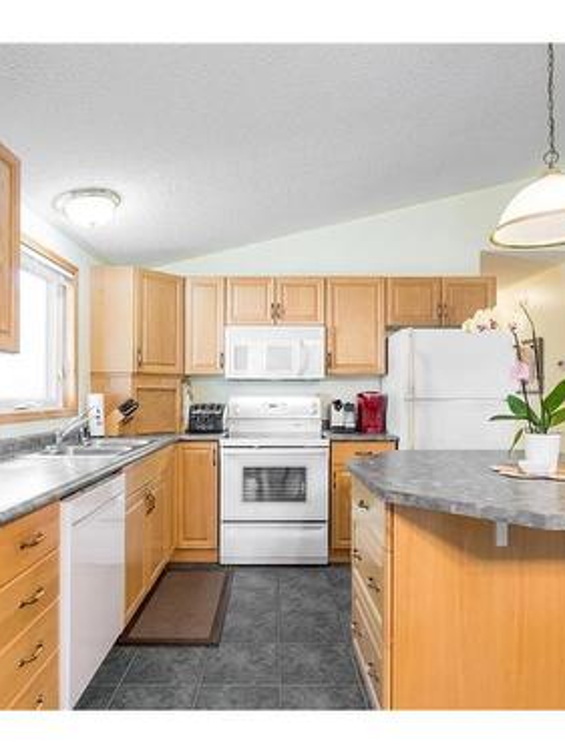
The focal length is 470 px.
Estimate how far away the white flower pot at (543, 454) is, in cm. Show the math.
Edge pixels: (540, 433), (540, 474)
Actual size ~ 13.0 cm
Size in pixels = 474 - 433 = 41 px
Depth = focal length * actual size / size in pixels = 470 * 13.0 / 41 = 149.0 cm
